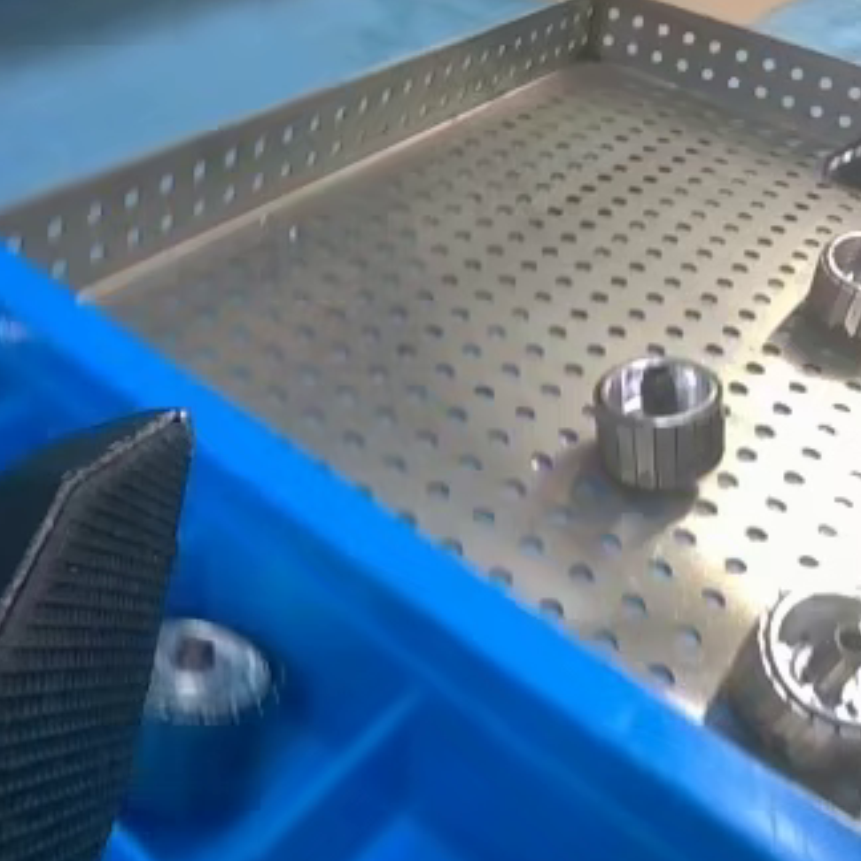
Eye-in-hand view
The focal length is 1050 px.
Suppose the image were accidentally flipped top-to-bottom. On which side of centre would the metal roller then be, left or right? right
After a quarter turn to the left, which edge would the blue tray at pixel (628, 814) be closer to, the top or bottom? top
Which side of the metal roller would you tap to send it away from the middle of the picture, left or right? left
